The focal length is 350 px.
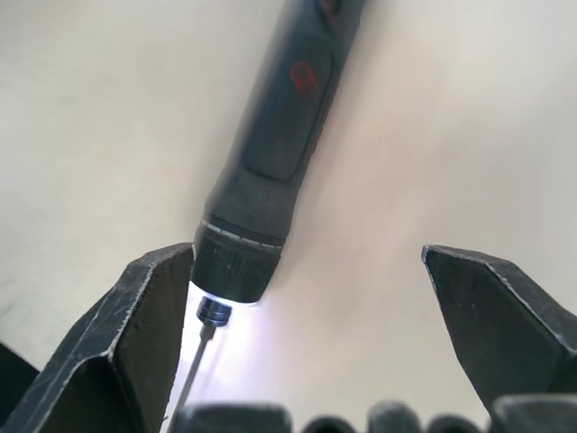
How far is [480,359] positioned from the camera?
0.259 ft

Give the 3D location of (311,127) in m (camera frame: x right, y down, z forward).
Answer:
(0.009, -0.036, 0.147)

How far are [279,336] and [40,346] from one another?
0.378ft

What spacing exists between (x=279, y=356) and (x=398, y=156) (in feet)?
0.345

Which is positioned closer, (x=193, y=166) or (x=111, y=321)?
(x=111, y=321)

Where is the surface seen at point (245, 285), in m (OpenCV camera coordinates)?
(-0.018, 0.029, 0.146)

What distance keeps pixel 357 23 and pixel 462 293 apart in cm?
12.0

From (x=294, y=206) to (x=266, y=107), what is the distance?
43mm

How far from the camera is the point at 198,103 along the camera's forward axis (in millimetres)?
163

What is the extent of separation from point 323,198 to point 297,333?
6.2 cm

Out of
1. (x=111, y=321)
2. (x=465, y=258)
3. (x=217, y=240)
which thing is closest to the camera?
(x=111, y=321)

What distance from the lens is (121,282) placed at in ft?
0.233

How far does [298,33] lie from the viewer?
0.468ft

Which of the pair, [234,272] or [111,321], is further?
[234,272]

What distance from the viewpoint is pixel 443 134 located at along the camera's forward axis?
159 millimetres

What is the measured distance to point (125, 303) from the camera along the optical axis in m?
0.066

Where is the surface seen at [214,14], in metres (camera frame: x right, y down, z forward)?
(-0.035, -0.093, 0.163)

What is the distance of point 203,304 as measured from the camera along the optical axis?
15.4cm

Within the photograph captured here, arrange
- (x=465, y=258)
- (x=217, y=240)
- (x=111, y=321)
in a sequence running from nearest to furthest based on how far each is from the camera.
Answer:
(x=111, y=321) → (x=465, y=258) → (x=217, y=240)

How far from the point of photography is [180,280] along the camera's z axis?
0.093 meters

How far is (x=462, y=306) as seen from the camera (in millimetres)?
86

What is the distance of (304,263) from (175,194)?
0.221ft

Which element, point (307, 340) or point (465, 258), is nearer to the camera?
point (465, 258)
